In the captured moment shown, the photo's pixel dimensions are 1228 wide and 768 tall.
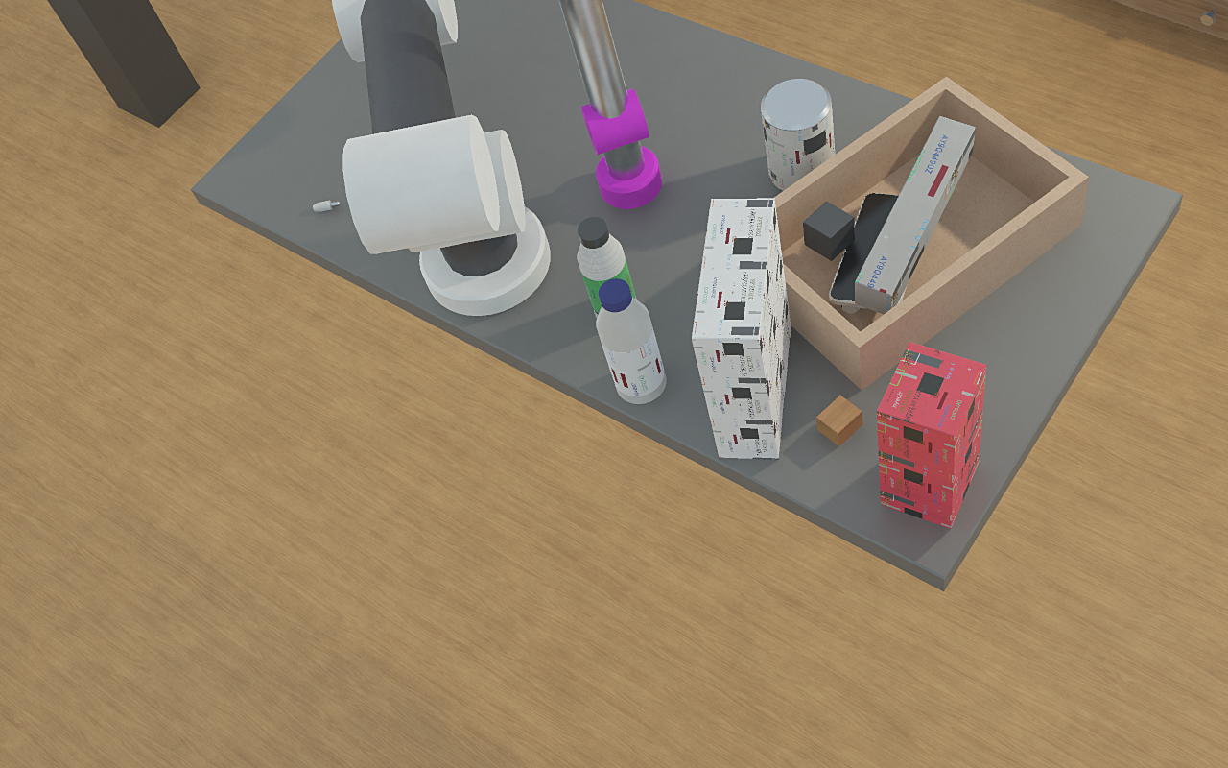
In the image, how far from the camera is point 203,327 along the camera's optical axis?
2.811m

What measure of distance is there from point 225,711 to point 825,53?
175.9cm

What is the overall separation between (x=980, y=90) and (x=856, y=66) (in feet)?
0.860

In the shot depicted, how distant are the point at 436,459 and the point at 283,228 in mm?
951

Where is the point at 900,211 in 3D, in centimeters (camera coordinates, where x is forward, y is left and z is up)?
(137.5, -28.4, 17.0)

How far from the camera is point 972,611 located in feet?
7.202

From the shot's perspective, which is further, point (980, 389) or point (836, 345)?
point (836, 345)

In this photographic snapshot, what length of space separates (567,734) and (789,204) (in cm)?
109.6

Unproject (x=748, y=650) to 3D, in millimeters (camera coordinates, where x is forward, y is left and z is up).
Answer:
(2226, -216, -427)

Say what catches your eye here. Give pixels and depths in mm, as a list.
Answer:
- box (743,327): 1192 mm

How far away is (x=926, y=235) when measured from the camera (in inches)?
54.44

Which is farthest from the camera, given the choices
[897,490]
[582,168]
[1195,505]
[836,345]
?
[1195,505]

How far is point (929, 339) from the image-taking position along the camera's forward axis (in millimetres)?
1395

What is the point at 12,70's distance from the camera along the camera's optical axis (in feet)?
11.081

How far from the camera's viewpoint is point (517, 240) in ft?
4.985

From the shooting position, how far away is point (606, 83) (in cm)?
143.8

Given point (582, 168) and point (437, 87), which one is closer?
point (437, 87)

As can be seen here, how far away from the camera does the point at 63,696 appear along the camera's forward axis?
7.888 feet
